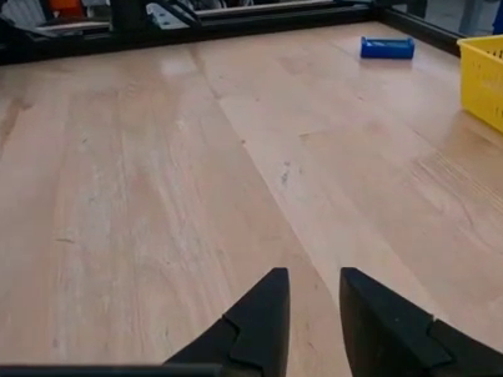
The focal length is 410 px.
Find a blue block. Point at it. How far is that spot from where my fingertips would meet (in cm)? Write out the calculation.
Where the fingertips would meet: at (315, 280), depth ≈ 10.9 cm
Blue block: at (392, 49), depth ≈ 47.6 cm
Forward = object depth - fingertip depth = 47.6 - 10.9 = 36.7 cm
Right of the fingertips ≈ 12.7 cm
Down from the fingertips ≈ -21.0 cm
Distance = √(forward² + right² + down²) = √(36.7² + 12.7² + (-21.0)²) = 44.1 cm
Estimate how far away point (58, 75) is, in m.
0.470
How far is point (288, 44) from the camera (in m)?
0.541
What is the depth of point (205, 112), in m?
0.378
